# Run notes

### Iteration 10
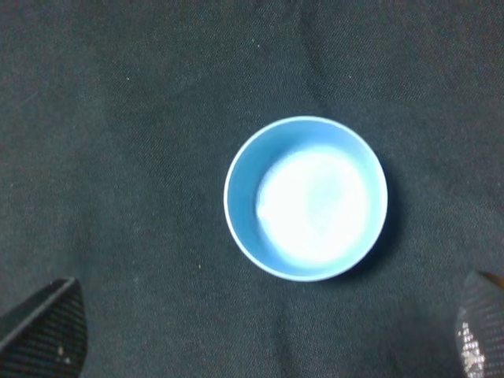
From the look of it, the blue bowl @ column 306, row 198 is 38.2 cm from the camera.
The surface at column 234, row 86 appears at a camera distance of 40.7 cm.

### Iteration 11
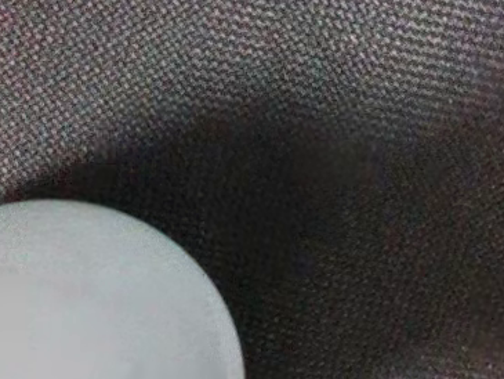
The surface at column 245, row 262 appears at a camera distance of 16.9 cm.

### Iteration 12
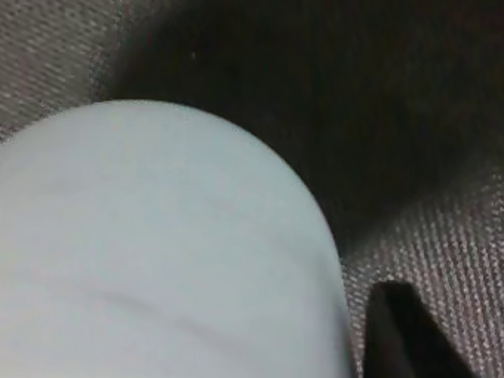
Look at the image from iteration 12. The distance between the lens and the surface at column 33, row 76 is 18.0 cm.
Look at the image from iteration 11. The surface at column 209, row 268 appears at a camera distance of 16.9 cm.
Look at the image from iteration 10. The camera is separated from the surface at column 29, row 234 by 41.1 cm.
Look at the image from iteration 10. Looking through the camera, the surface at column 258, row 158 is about 37.0 cm away.
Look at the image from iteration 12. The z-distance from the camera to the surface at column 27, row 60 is 17.9 cm.
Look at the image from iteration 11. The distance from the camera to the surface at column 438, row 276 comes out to 16.8 cm.
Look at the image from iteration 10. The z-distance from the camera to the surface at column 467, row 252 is 36.8 cm.
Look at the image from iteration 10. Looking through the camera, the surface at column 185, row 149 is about 40.5 cm away.
